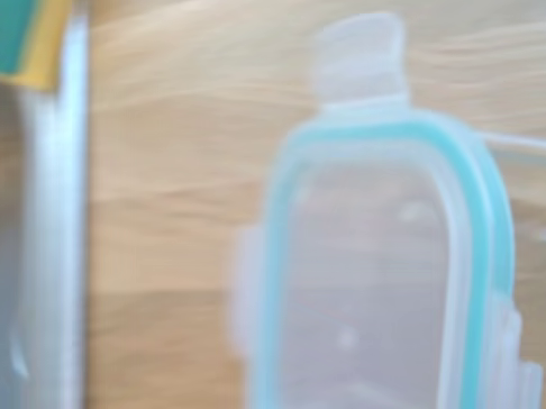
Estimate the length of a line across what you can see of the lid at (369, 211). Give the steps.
Physical size ≈ 11.3 cm
Edge pixels: (266, 211), (508, 211)
Apparent size = 508 - 266 = 242 px
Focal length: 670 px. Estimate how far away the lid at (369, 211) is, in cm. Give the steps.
Depth = focal length × physical size / apparent size = 670 × 11.3 / 242 = 31.3 cm
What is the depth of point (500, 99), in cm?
28.2
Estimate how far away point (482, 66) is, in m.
0.287
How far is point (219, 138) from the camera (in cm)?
34.7
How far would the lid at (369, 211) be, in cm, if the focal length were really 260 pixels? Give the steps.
Depth = focal length × physical size / apparent size = 260 × 11.3 / 242 = 12.1 cm
